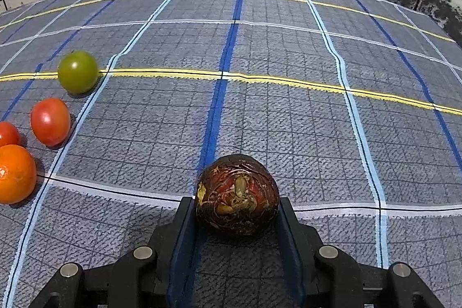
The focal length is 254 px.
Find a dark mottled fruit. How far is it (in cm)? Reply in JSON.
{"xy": [237, 201], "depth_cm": 10.0}
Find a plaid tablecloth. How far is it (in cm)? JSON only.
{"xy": [278, 116], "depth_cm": 17.3}
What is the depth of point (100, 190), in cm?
13.2
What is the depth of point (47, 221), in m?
0.116
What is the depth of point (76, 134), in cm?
15.9
